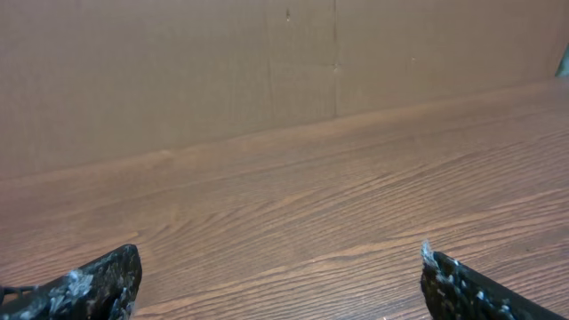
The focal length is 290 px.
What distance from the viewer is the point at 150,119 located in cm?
56.9

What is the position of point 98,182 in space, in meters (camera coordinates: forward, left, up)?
(0.502, 0.328, -0.039)

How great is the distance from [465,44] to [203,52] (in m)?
0.614

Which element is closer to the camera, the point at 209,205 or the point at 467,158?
the point at 209,205

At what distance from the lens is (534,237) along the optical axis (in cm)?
31.5

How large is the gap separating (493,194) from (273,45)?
0.452 metres

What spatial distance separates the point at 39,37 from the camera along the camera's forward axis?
0.468m

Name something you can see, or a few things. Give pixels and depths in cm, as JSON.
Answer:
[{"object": "brown cardboard wall", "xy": [267, 62], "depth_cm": 58.5}]

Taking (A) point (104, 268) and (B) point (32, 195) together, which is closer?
(A) point (104, 268)

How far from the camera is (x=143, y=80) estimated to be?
0.536 metres

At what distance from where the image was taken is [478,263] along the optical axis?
0.958ft

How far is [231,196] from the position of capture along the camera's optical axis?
17.00 inches

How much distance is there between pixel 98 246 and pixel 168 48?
0.356 metres

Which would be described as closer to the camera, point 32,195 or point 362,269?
point 362,269

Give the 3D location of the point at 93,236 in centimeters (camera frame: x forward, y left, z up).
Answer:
(37.6, 25.2, -10.0)

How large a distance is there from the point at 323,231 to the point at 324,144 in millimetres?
239

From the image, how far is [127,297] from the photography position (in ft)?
0.288

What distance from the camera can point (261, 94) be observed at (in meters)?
0.611
